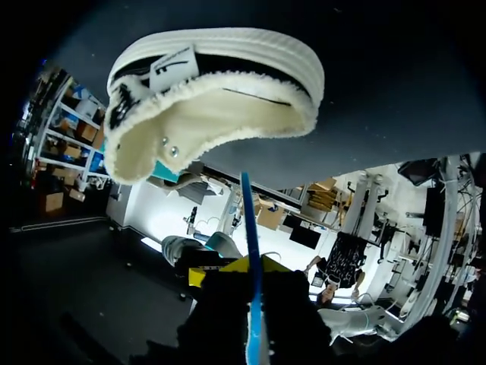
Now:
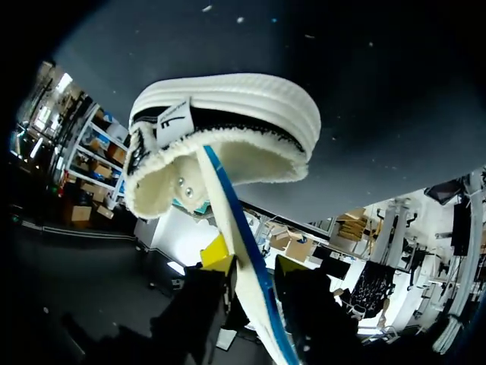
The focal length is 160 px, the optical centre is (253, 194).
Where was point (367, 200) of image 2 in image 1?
[353, 166]
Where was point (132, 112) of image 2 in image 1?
[113, 69]
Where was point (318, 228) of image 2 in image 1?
[289, 196]
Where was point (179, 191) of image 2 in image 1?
[162, 151]
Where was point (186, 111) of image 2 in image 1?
[189, 56]
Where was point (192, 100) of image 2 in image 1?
[196, 47]
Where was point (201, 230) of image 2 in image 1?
[172, 202]
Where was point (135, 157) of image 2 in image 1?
[119, 111]
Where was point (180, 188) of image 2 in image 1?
[163, 149]
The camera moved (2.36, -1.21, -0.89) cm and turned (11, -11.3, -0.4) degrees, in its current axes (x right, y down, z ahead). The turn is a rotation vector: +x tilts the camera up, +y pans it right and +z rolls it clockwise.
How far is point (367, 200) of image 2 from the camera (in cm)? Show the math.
Same point in image 1: (353, 166)
Lens distortion: too large to triangulate
Estimated depth ≈ 18.5 cm
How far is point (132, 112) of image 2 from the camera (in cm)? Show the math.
Same point in image 1: (113, 69)
Lens distortion: too large to triangulate
Estimated depth ≈ 14.0 cm
